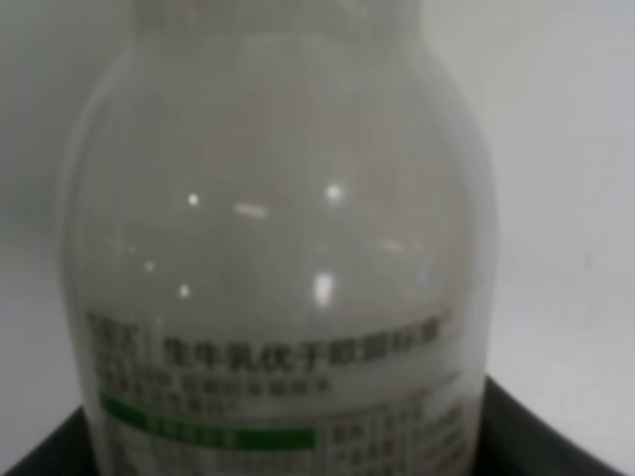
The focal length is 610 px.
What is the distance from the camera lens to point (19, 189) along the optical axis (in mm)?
180

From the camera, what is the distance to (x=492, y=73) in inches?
6.96

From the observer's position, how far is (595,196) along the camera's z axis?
180 millimetres

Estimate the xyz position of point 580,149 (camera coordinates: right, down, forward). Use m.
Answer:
(0.075, -0.030, 0.179)

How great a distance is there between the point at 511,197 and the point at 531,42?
4.5cm

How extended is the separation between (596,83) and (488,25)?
0.036 metres

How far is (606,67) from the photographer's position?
0.177 metres

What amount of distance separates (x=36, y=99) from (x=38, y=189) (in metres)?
0.026

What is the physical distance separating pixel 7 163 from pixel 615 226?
0.179m

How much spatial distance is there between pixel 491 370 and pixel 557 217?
0.163 ft

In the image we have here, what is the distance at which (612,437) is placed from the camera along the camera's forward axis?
0.617 ft

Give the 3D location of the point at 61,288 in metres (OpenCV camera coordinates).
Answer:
(-0.078, 0.011, 0.183)

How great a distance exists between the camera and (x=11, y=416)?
186mm

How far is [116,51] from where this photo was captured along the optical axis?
17.7 centimetres

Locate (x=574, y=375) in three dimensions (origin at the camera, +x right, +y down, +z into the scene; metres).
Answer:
(0.076, 0.038, 0.186)

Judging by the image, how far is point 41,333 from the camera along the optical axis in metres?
0.184

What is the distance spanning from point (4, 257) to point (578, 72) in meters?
0.176

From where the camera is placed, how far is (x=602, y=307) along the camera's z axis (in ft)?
0.602
